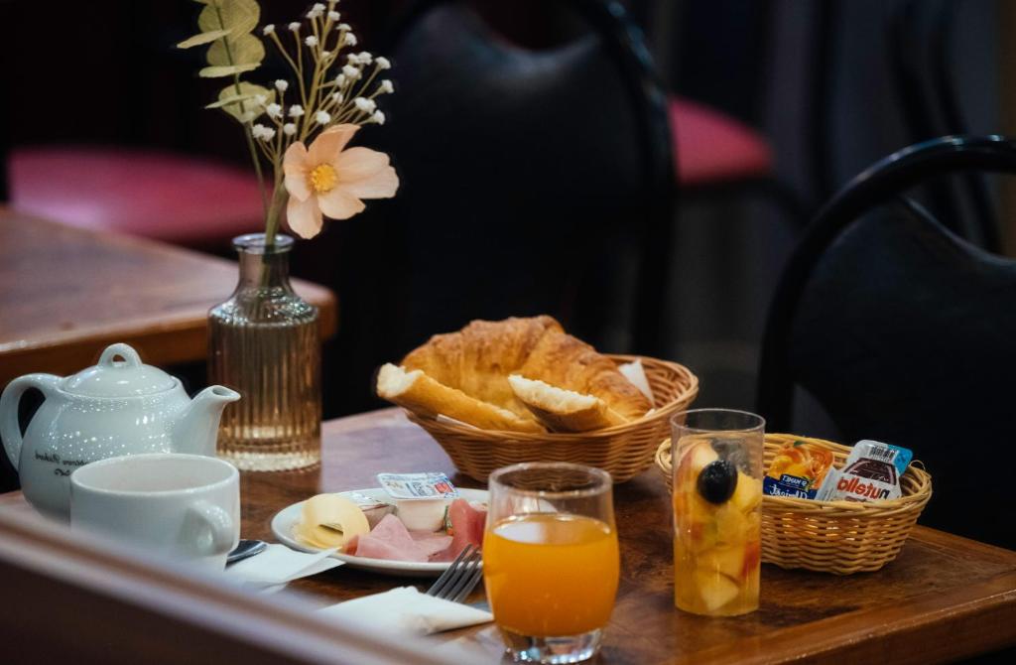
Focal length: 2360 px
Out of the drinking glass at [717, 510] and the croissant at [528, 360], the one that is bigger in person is the croissant.
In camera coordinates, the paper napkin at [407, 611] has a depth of 1.4 m.
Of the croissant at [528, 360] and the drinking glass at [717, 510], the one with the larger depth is the croissant.
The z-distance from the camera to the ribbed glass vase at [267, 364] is 1.7 m.
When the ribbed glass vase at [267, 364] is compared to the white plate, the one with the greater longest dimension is the ribbed glass vase.
